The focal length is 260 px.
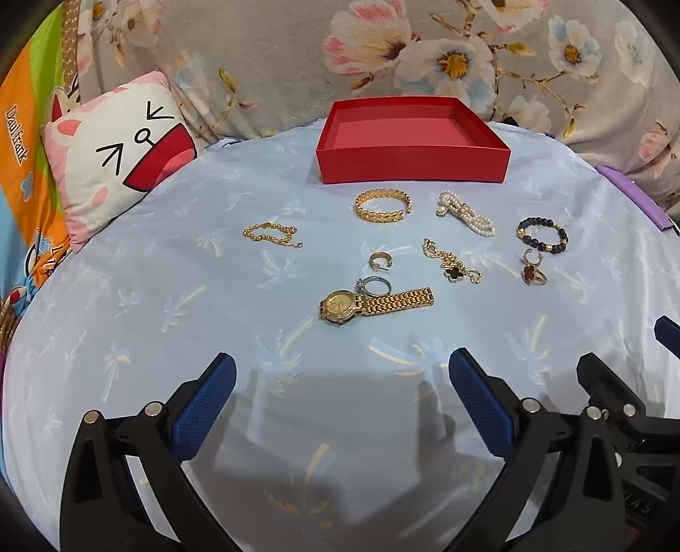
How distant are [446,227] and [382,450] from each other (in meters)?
0.195

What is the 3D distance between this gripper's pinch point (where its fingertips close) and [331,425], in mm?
44

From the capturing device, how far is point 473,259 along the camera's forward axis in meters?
0.193

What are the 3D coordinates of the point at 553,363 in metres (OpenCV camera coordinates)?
(0.136, 0.056, 0.118)

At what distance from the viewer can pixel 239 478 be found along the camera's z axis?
9.5 centimetres

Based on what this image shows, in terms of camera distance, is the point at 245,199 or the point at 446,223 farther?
the point at 245,199

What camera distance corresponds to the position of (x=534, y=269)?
0.169 m

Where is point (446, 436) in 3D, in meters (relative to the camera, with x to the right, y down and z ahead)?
(0.053, 0.081, 0.104)

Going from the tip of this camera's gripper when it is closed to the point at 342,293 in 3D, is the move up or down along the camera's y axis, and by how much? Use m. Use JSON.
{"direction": "up", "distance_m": 0.023}

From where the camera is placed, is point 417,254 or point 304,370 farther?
point 417,254

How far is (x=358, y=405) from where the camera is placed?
0.124m

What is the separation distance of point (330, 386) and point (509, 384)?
104 millimetres

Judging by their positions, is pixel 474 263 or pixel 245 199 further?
pixel 245 199

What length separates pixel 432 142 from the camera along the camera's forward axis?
1.178ft

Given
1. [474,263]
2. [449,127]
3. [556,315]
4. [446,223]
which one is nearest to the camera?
[556,315]

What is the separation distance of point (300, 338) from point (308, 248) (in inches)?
3.53

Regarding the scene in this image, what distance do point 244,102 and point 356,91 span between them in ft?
0.817

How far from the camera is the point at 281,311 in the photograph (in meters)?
0.175

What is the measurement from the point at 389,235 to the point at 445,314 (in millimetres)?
93

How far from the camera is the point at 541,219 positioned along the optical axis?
8.59 inches

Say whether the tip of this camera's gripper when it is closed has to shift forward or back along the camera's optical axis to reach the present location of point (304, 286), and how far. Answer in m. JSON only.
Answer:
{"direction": "forward", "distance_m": 0.059}

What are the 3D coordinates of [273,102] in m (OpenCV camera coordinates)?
(-0.146, -0.380, 0.470)

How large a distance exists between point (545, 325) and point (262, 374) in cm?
19.0

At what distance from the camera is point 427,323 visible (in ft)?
0.512

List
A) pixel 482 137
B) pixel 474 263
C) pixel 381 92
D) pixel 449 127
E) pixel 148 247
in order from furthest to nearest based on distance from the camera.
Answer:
1. pixel 381 92
2. pixel 449 127
3. pixel 482 137
4. pixel 148 247
5. pixel 474 263

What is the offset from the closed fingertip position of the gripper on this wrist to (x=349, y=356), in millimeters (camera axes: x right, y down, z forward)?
(6, 12, 15)

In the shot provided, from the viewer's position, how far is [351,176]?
0.302 meters
